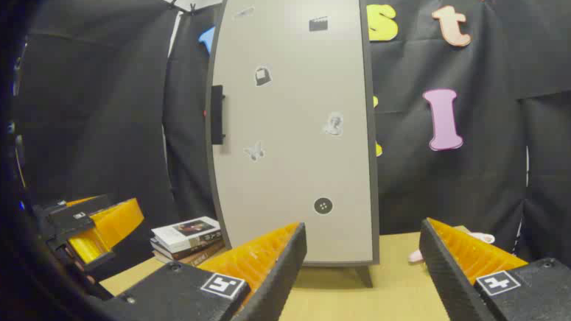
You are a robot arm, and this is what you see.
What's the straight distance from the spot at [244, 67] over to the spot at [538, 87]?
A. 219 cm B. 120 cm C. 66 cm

B

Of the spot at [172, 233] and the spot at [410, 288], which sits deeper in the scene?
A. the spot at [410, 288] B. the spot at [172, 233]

B

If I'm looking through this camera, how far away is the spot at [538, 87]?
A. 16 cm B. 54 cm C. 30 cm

B

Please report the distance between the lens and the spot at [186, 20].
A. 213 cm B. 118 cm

B

